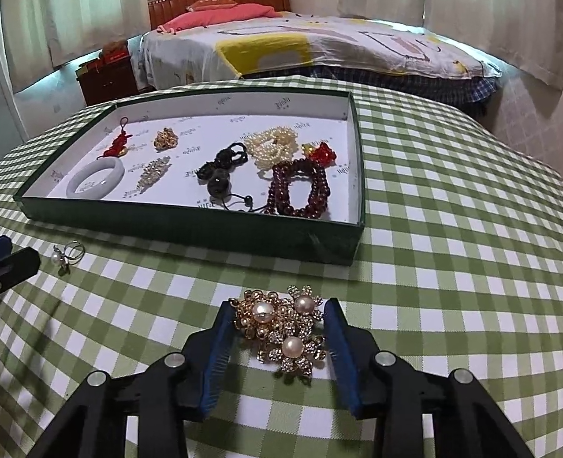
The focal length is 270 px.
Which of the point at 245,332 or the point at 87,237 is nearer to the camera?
the point at 245,332

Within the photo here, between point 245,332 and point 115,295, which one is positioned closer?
point 245,332

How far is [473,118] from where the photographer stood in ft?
3.831

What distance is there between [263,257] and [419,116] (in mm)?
292

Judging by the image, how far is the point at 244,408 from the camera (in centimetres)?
10.1

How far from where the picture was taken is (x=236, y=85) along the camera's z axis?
0.445m

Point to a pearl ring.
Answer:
[67, 253]

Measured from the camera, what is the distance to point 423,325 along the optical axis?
0.408 feet

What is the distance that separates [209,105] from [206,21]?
1.888 m

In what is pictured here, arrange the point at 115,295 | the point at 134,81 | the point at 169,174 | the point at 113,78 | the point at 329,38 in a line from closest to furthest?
the point at 115,295
the point at 169,174
the point at 329,38
the point at 113,78
the point at 134,81

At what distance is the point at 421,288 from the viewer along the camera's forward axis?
0.140m

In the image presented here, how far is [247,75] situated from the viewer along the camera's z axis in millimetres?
501

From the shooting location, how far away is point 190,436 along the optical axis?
0.090m

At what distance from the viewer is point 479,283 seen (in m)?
0.139

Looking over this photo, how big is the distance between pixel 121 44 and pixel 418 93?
6.944ft

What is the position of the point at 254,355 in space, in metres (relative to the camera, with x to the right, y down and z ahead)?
(-0.013, 0.061, 0.119)

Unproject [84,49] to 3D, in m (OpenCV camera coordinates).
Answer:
(-1.627, -1.533, 1.414)

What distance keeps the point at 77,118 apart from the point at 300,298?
58.1cm
